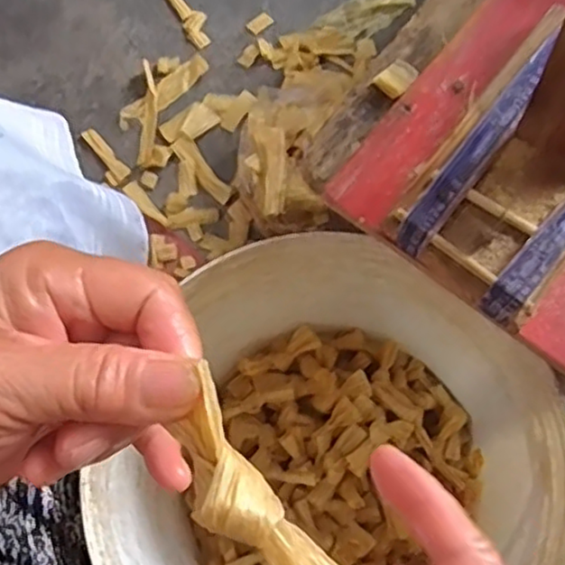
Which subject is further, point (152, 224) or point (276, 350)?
point (152, 224)

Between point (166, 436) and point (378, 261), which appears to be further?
point (378, 261)

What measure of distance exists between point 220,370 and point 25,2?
67.7 centimetres

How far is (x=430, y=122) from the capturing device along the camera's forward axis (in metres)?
0.377

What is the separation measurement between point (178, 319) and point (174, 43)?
0.808 metres

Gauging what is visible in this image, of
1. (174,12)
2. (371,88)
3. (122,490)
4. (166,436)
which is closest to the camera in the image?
(166,436)

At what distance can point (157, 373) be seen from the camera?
0.202 meters

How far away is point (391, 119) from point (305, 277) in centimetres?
16.0

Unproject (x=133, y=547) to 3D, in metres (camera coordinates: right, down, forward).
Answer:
(-0.100, 0.178, 0.450)

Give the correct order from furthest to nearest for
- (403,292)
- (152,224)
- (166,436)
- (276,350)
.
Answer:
1. (152,224)
2. (276,350)
3. (403,292)
4. (166,436)

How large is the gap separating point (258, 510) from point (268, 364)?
40.5cm

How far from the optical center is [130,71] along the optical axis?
93.9 centimetres

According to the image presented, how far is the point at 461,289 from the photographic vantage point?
336 mm

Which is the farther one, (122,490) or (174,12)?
(174,12)

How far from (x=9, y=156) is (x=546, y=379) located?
1.208 ft

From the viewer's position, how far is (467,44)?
38.9cm

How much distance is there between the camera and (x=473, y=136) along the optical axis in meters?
0.349

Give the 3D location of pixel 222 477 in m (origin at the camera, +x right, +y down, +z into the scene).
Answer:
(-0.018, 0.058, 0.199)

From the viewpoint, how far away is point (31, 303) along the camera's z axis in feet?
0.683

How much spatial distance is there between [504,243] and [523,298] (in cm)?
3.1

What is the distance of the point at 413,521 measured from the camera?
8.03 inches

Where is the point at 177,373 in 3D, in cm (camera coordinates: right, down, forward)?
(-3.1, 2.7, 20.2)

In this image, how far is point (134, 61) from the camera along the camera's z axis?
94.3cm
